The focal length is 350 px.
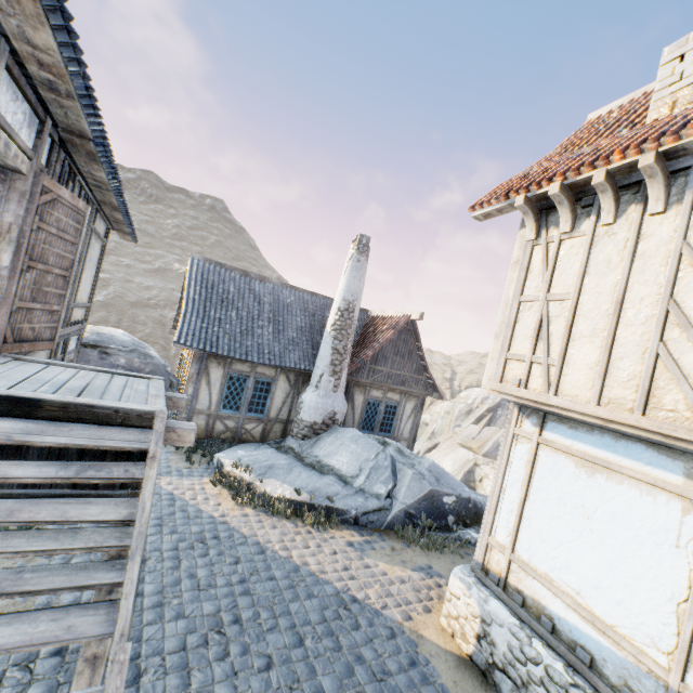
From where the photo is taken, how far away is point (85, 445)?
9.32ft

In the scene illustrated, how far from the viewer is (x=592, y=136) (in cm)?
579

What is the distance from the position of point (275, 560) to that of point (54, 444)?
16.2 ft

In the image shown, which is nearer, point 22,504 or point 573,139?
point 22,504

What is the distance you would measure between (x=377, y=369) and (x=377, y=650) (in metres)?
8.91

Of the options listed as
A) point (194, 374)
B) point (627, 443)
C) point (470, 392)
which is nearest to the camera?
point (627, 443)

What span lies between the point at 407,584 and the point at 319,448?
15.9 ft

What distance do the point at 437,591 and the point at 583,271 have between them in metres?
6.20

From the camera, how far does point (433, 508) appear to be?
9.11 meters

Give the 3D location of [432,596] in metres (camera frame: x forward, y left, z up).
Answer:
(6.46, -1.61, -4.65)

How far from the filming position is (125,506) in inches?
107

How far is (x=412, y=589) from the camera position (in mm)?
6508

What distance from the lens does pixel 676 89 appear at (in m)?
4.62

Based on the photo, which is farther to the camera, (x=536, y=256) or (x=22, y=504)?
(x=536, y=256)

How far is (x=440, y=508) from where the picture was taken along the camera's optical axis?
9.18 metres

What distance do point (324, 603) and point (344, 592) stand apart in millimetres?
502

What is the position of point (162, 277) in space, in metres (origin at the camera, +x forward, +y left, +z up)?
(60.62, 32.11, 12.03)

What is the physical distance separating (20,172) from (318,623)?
23.1 ft

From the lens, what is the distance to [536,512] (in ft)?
16.5

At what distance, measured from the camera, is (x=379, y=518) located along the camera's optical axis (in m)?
8.59

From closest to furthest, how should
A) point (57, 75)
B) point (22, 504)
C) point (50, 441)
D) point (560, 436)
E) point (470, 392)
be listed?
1. point (22, 504)
2. point (50, 441)
3. point (57, 75)
4. point (560, 436)
5. point (470, 392)

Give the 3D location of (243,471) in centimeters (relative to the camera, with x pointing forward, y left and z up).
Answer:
(916, 273, -331)

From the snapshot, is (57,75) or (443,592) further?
(443,592)
